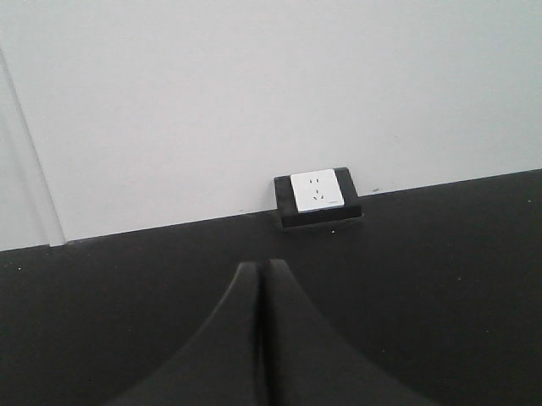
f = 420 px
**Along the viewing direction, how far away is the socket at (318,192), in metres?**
0.764 metres

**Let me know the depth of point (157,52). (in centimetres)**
70.1 centimetres

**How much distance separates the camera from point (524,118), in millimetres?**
811 millimetres

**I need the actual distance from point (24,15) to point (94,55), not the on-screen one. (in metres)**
0.118 metres

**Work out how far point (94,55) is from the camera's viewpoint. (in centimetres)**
69.3 centimetres

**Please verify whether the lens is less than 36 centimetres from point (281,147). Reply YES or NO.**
NO

